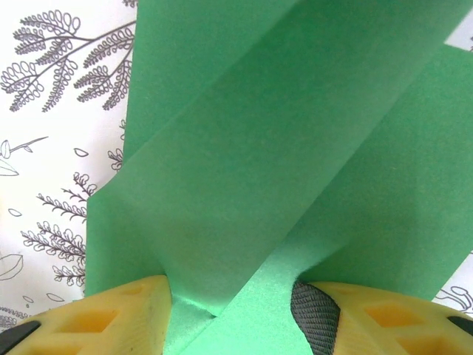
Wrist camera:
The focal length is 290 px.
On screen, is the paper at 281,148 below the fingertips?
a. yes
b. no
b. no
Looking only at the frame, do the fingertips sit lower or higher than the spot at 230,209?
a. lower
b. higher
a. lower
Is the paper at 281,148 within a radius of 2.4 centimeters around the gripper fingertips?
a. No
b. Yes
a. No
